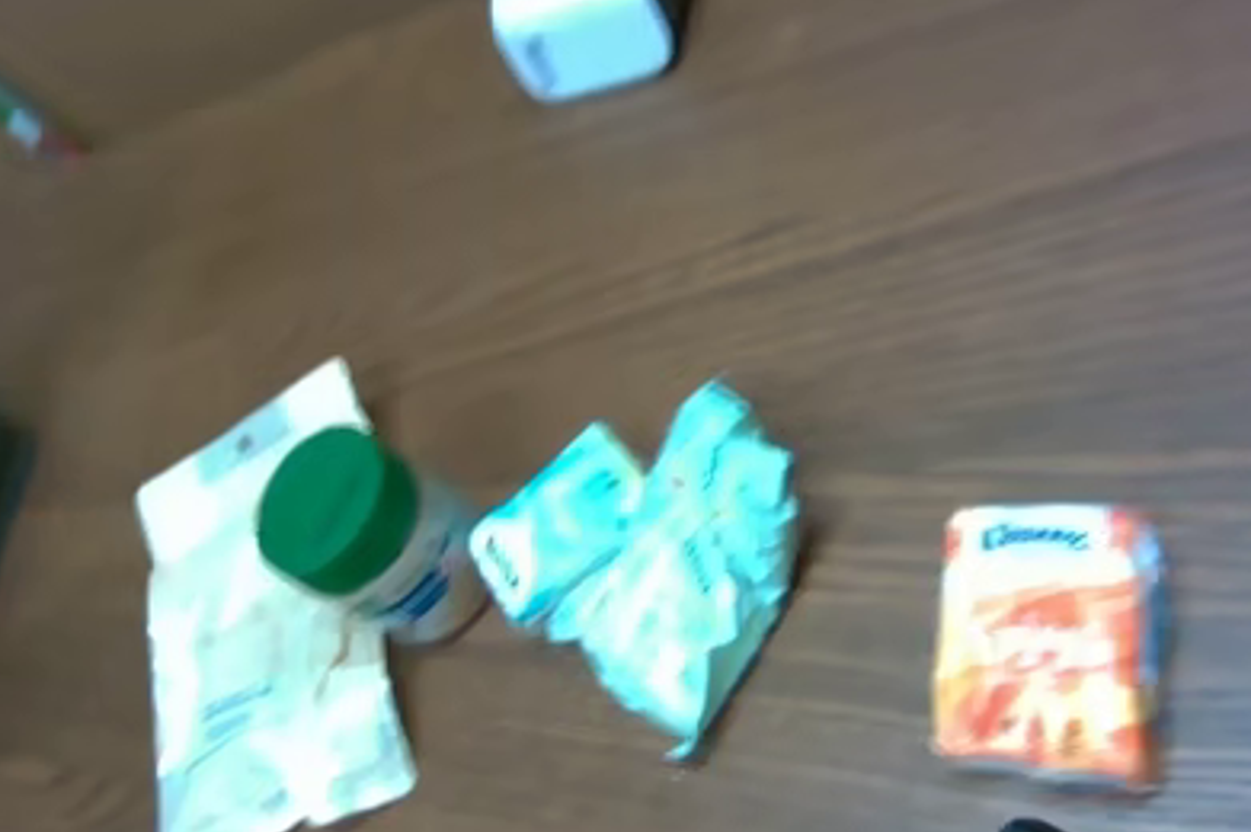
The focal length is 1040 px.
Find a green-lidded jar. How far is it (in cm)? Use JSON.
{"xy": [359, 523], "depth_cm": 38.8}
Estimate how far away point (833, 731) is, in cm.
33.7
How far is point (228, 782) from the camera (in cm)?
45.5
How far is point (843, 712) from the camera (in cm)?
33.7
